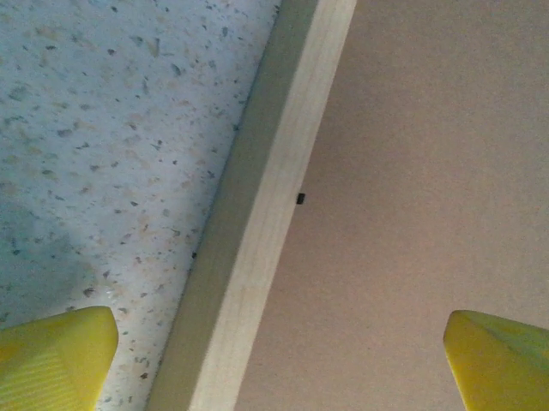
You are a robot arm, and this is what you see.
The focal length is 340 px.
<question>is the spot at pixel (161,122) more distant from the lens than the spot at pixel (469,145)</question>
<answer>No</answer>
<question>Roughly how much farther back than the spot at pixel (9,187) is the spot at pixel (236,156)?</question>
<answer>Something like 4.0cm.</answer>
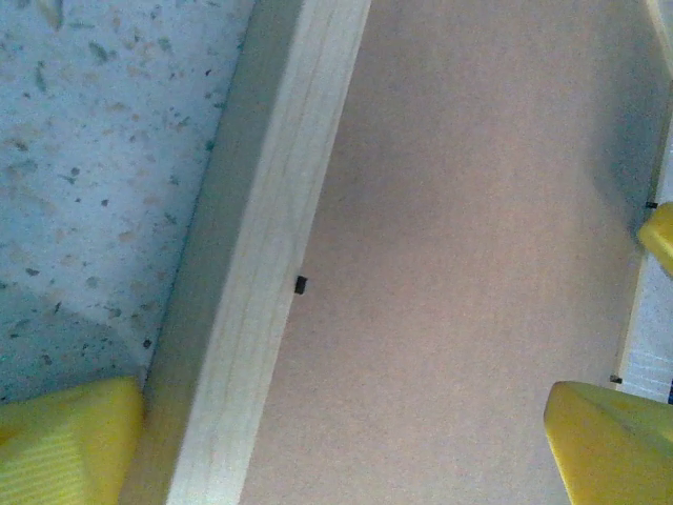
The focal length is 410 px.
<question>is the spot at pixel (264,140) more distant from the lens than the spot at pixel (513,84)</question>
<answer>No</answer>
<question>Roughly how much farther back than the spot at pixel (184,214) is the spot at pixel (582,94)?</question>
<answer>Something like 13.8cm.</answer>
